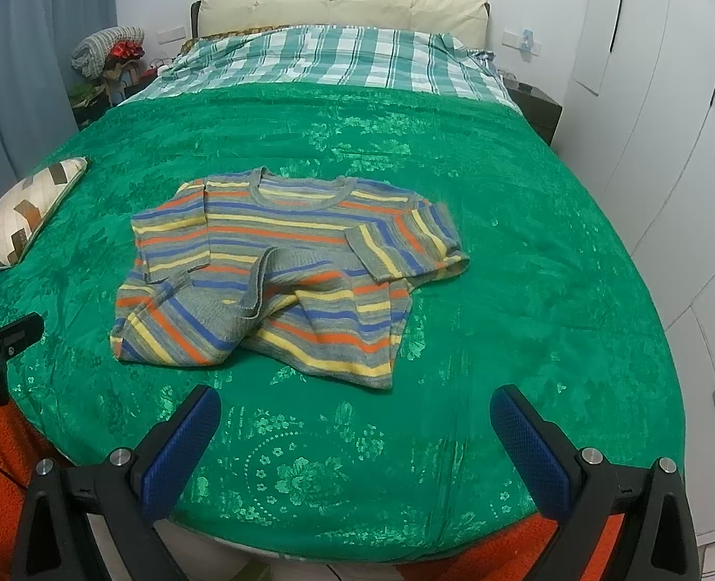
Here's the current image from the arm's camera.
### What's the camera's distance to the green-and-white checked sheet at column 339, row 59 in millimetres? Number only.
1162

